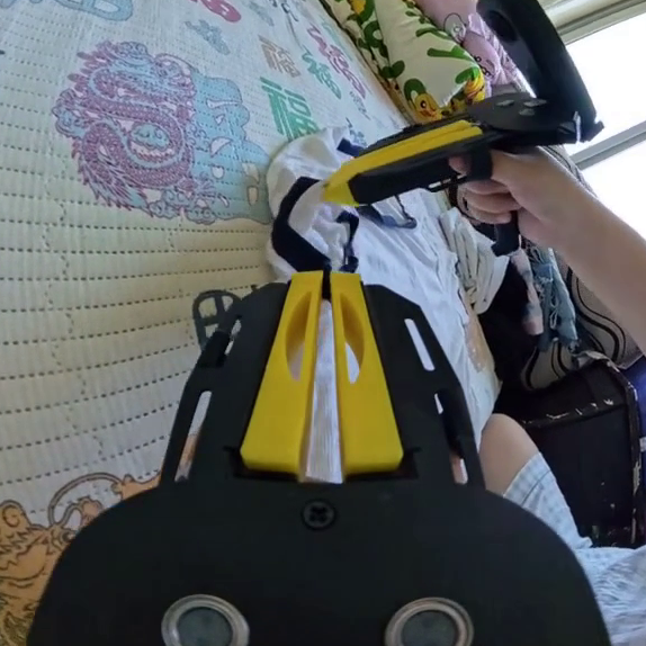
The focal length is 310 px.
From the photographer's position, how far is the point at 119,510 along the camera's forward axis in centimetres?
5.0

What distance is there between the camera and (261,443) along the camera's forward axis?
0.069 m

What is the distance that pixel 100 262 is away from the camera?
0.156 metres

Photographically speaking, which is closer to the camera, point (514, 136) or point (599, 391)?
point (514, 136)

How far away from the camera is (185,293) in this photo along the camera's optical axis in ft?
0.654

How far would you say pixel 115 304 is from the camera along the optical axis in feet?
0.526

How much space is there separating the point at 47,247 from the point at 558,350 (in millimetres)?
1460

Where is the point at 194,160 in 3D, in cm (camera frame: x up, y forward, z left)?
(13.0, 22.4, 10.8)

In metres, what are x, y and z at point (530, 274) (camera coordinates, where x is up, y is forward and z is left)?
(0.126, 0.821, -0.625)

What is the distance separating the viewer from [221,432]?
0.070 metres

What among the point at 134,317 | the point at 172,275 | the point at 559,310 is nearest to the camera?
the point at 134,317

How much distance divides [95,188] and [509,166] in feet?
0.838

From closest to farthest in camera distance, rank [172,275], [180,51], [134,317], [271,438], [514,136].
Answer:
[271,438] → [514,136] → [134,317] → [172,275] → [180,51]

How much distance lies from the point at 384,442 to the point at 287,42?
0.665m

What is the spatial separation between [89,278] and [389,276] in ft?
1.210

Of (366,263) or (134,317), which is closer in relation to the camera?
(134,317)

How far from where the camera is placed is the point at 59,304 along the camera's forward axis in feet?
0.438

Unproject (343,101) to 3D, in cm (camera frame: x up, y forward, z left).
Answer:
(44.6, 53.8, -4.2)

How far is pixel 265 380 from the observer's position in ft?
0.270

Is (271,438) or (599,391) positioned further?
(599,391)

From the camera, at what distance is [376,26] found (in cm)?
92.0

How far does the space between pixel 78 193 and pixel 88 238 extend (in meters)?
0.031

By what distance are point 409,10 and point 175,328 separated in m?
1.504
